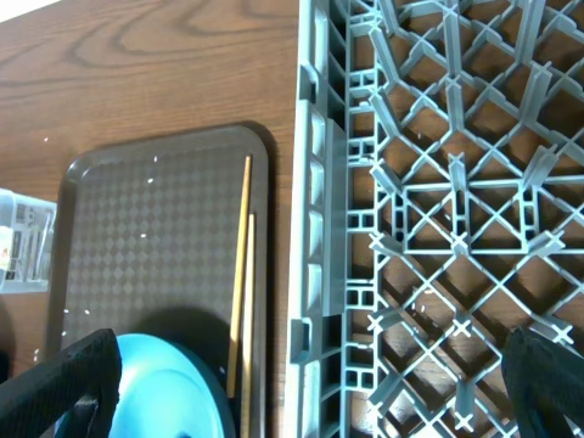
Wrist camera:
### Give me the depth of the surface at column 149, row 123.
It's 0.49 meters away.

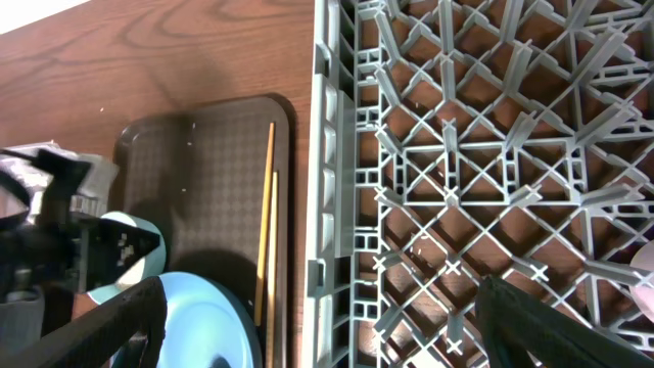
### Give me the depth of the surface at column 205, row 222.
It's 0.43 meters away.

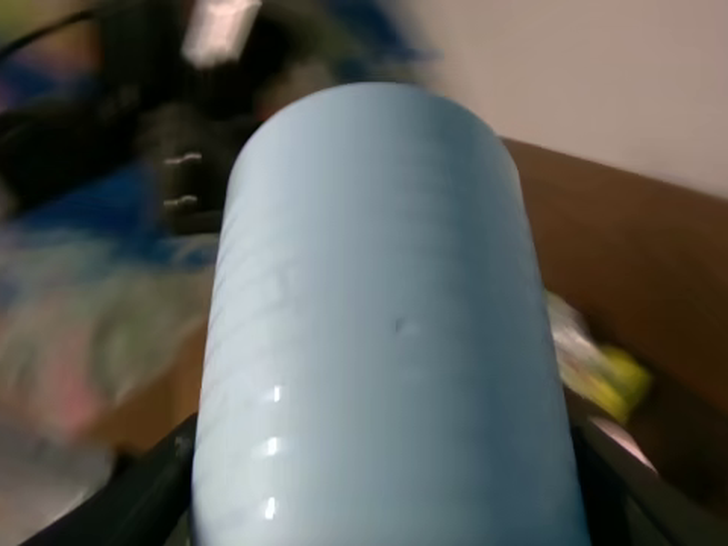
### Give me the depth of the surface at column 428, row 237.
It's 0.08 meters away.

